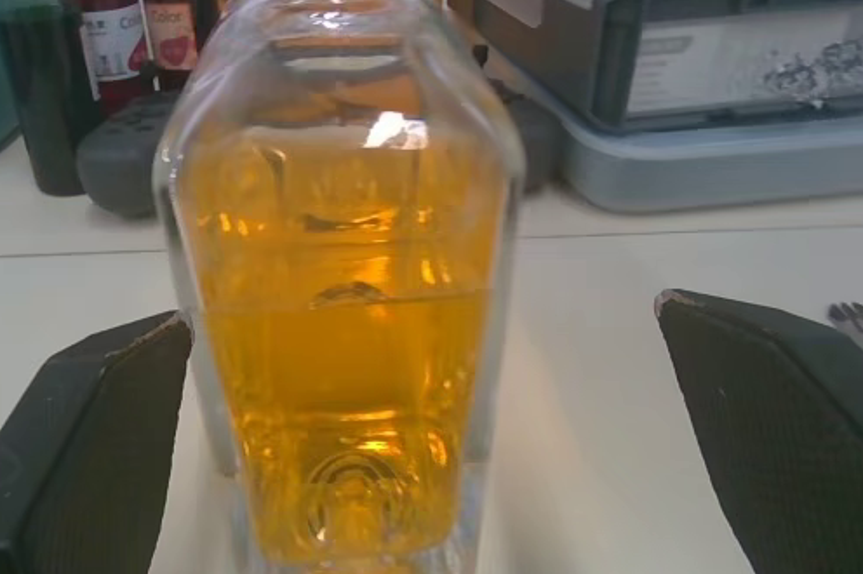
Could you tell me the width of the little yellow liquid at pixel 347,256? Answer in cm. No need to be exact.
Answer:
5 cm.
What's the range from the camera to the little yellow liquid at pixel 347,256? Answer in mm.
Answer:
109 mm.
